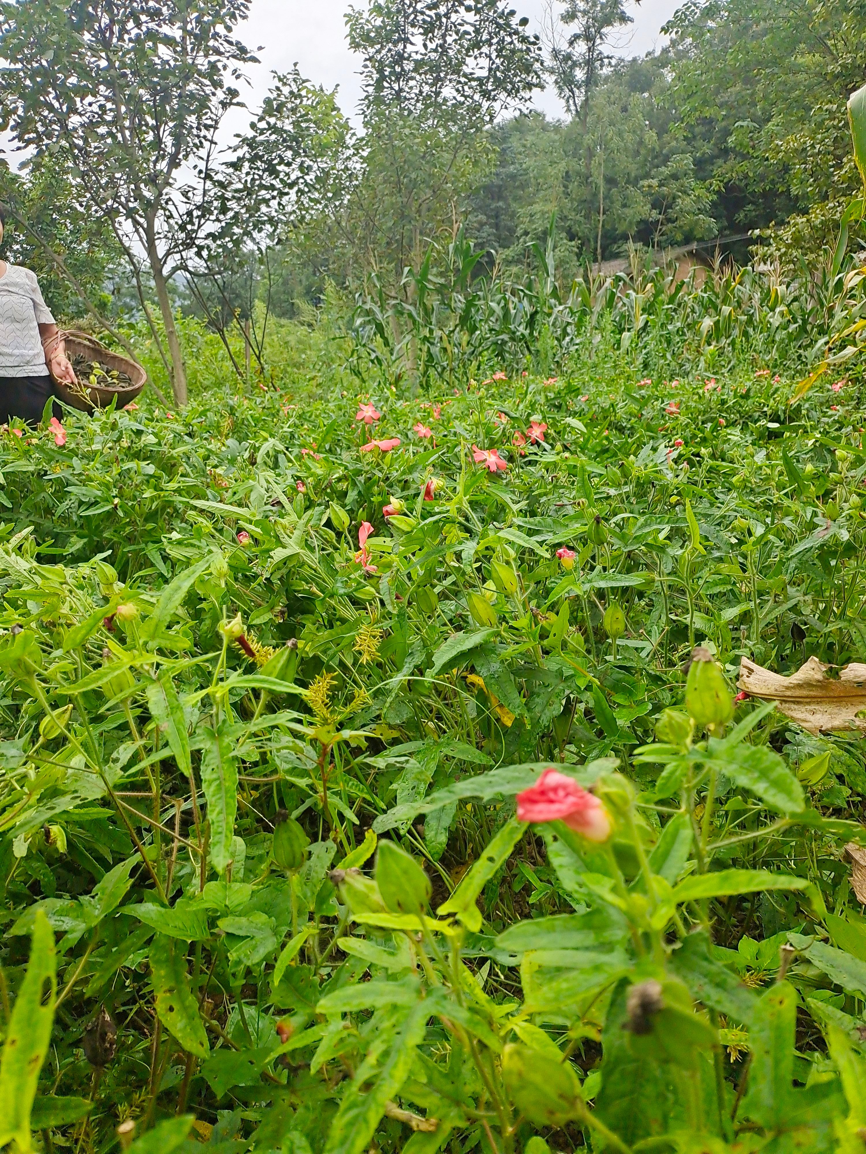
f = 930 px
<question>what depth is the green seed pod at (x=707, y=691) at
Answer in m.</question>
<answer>around 0.492 meters</answer>
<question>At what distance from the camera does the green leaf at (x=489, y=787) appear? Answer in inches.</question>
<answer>around 17.8 inches</answer>
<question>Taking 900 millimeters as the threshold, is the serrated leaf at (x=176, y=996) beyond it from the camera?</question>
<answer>nope</answer>
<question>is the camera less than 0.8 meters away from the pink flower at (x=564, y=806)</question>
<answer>yep</answer>
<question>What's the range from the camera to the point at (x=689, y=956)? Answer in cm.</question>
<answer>around 42.9 centimeters</answer>
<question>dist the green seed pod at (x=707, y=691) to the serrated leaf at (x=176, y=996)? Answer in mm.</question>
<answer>around 395 millimeters</answer>
